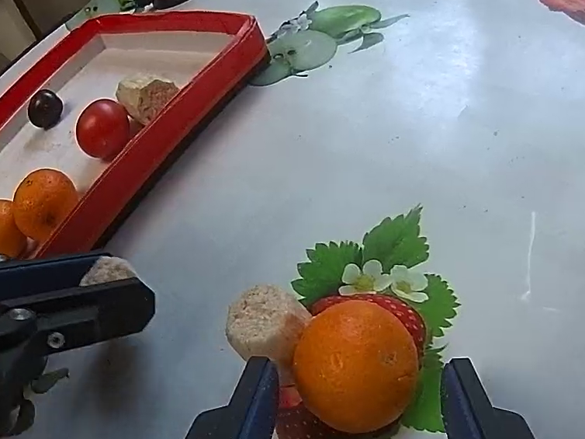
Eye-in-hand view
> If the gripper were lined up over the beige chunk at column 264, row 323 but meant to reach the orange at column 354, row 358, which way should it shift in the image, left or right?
Right
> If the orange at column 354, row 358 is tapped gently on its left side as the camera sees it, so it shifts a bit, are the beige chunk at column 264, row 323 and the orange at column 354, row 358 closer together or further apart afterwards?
Further apart
